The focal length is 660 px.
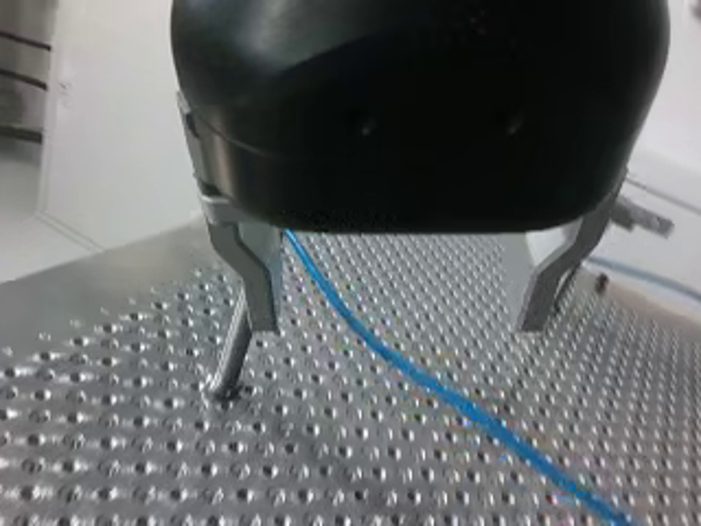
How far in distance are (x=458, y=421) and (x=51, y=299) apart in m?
0.241

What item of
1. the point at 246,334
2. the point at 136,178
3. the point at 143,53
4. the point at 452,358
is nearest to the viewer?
the point at 246,334

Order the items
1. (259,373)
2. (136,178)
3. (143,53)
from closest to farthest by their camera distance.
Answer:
(259,373), (143,53), (136,178)

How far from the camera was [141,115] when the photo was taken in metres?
1.505

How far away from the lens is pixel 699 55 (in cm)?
116.4

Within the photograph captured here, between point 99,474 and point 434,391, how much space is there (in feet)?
0.685

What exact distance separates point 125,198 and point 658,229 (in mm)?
1164

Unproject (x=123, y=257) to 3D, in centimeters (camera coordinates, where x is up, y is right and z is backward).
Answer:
(0.3, -14.5, -42.5)

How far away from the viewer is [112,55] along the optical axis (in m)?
1.490

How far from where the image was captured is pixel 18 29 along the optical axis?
188.1cm

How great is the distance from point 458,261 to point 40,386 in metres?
0.399

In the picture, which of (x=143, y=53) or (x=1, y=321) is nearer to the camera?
(x=1, y=321)

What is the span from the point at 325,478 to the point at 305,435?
0.029 meters

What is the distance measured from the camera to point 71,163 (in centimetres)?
165.5

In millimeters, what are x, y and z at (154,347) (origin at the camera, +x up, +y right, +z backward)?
(-45, -105, -356)

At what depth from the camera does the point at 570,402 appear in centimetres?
45.6

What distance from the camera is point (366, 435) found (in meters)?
0.352

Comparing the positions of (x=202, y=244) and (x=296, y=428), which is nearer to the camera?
(x=296, y=428)

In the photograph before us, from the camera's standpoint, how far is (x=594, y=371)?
50.7 cm

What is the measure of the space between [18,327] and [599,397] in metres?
0.377

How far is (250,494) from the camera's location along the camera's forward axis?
28.8 centimetres

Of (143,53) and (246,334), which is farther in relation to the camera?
(143,53)

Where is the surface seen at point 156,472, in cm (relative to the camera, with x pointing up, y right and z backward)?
(-8.9, -8.3, -28.2)
